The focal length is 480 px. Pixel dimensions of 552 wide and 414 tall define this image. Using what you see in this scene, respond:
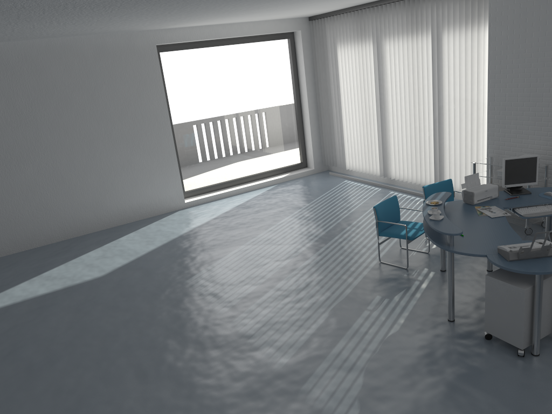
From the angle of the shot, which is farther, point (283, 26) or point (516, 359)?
point (283, 26)

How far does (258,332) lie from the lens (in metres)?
4.64

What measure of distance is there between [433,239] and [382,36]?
4846mm

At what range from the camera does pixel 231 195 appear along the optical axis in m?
9.52

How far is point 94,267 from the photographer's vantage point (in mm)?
6773

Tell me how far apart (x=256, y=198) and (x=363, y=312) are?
15.6 ft

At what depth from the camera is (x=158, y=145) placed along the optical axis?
8.59 m

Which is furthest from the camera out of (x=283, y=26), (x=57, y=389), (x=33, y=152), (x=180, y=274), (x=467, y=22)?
(x=283, y=26)

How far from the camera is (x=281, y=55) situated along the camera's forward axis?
9831 mm

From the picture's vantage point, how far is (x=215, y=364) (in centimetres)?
422

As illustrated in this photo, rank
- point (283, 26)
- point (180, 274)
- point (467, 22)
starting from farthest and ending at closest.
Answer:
point (283, 26)
point (467, 22)
point (180, 274)

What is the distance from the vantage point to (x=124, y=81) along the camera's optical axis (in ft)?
26.5

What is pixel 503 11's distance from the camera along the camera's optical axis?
6.05 metres

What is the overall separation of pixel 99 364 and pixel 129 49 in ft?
18.0

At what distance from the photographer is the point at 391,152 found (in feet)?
28.0

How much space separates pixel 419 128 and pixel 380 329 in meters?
4.35

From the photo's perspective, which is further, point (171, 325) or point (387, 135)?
point (387, 135)

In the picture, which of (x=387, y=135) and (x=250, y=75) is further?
(x=250, y=75)

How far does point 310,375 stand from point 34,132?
6.04 m

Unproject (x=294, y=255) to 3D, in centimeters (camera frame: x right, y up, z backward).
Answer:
(24, -64, -633)

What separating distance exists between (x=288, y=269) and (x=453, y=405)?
281cm

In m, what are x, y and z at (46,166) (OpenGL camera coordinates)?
(-3.71, 0.65, -7.73)

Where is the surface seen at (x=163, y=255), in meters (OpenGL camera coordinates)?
(-1.63, -0.70, -6.89)
